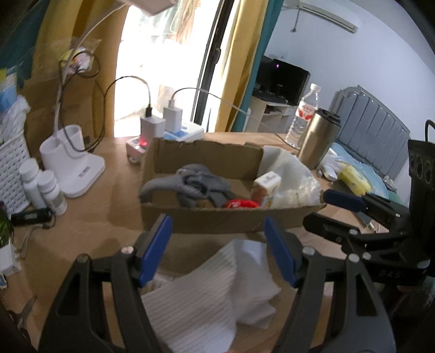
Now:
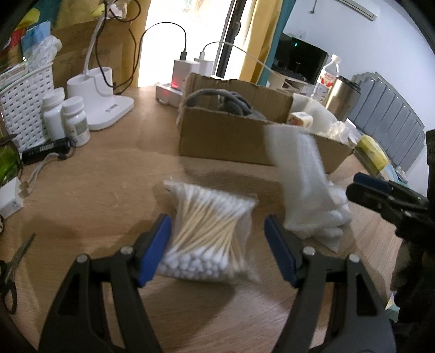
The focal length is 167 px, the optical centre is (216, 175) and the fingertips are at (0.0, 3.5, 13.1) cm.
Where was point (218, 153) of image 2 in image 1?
[180, 229]
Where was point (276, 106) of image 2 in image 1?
[244, 162]
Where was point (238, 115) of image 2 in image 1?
[190, 208]
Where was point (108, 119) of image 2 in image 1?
[81, 187]
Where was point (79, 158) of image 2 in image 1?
[61, 229]
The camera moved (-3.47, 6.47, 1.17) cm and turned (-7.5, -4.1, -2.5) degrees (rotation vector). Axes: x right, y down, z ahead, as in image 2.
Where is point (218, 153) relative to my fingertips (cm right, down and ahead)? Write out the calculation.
Match in image 1: (180, 229)
Lens distortion: too large to triangulate
Depth ≈ 19.1 cm
Right of the camera = (x - centre x) * depth / focal length = (218 - 216) * 19.1 / 167 = 0.2 cm
Down from the camera = (y - centre y) * depth / focal length = (153 - 175) * 19.1 / 167 = -2.5 cm
From the fingertips = (right, down, depth) - fingertips = (0.2, -2.5, 19.1) - (0.0, 3.5, 13.1) = (0.2, -6.0, 6.0) cm
Between the fingers? no
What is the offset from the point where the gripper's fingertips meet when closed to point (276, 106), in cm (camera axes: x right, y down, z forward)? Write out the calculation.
Match in image 1: (244, 162)
Lens distortion: too large to triangulate
Depth ≈ 26.7 cm
Right of the camera ≈ 10.7 cm
Down from the camera ≈ -12.3 cm
From the fingertips = (right, down, depth) - fingertips = (10.7, -12.3, 26.7) - (0.0, 3.5, 13.1) = (10.7, -15.8, 13.6) cm
Between the fingers? no
